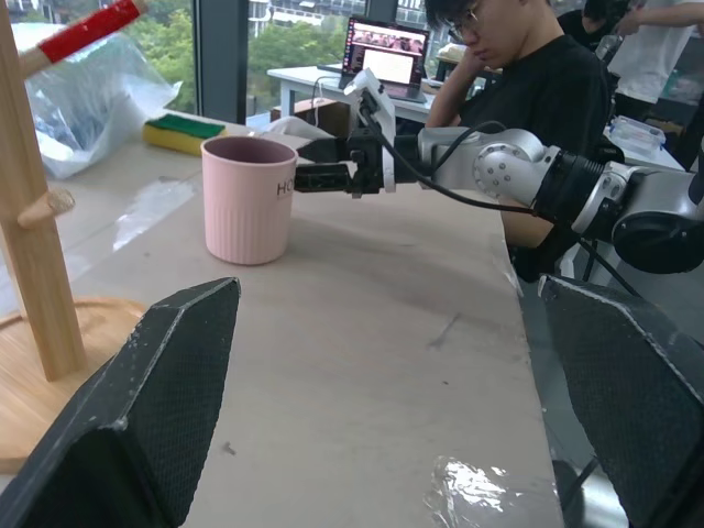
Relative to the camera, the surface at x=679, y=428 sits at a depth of sixty-one millimetres.
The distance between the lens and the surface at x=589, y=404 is eighty-three millimetres.
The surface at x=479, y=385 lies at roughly three hundred seven millimetres from the camera.
